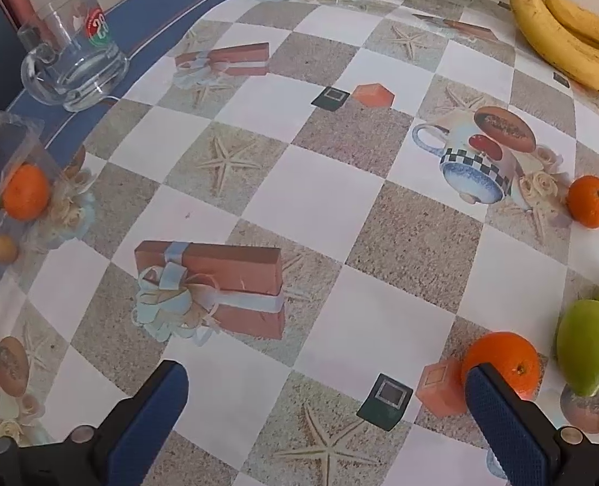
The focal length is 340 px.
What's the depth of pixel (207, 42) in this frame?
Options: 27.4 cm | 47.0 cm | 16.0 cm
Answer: 27.4 cm
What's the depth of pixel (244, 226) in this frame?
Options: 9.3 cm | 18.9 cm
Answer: 18.9 cm
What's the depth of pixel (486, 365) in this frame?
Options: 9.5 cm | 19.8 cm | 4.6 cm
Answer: 9.5 cm
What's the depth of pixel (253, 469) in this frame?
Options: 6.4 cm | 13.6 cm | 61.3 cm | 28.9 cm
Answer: 13.6 cm
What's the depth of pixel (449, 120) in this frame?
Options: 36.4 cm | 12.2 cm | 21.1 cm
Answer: 21.1 cm
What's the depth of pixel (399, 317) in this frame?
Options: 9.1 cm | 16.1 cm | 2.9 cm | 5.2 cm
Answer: 16.1 cm
